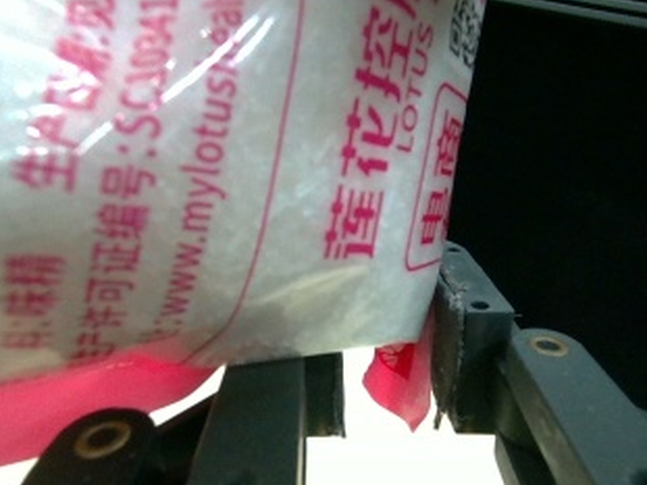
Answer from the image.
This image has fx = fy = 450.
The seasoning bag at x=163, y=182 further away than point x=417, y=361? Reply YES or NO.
NO.

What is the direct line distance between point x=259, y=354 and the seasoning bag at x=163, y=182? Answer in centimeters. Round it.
3 centimeters.

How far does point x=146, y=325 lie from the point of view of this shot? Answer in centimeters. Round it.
6 centimeters.

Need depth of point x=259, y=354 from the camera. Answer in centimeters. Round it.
7 centimeters.

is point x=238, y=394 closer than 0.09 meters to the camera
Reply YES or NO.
YES.

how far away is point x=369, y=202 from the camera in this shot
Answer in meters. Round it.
0.06 meters.

